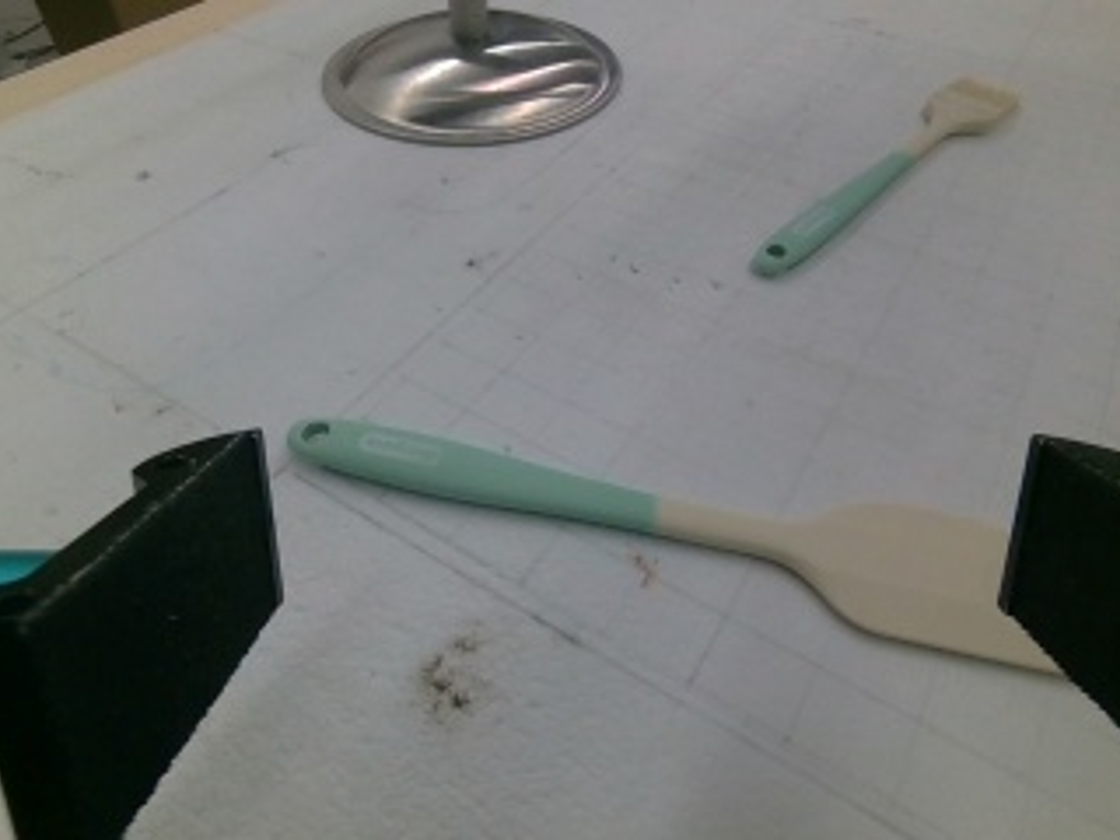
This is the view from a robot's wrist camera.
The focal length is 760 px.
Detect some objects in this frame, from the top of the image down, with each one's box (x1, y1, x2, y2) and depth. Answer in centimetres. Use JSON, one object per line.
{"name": "round metal stand", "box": [322, 0, 620, 147], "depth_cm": 36.9}
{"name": "green and beige spatula", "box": [752, 77, 1018, 276], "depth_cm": 35.4}
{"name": "green and beige spatula", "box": [287, 420, 1057, 672], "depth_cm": 19.4}

